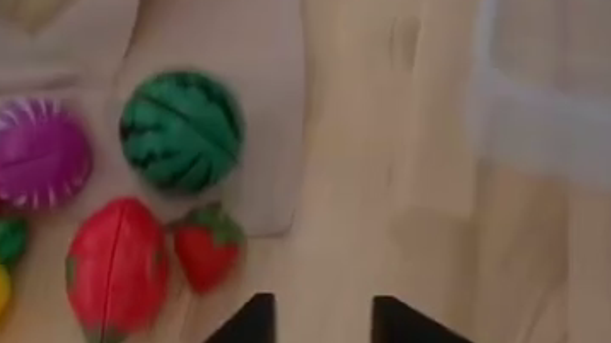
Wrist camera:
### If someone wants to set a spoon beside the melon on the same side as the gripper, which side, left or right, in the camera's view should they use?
right

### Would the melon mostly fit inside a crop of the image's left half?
yes

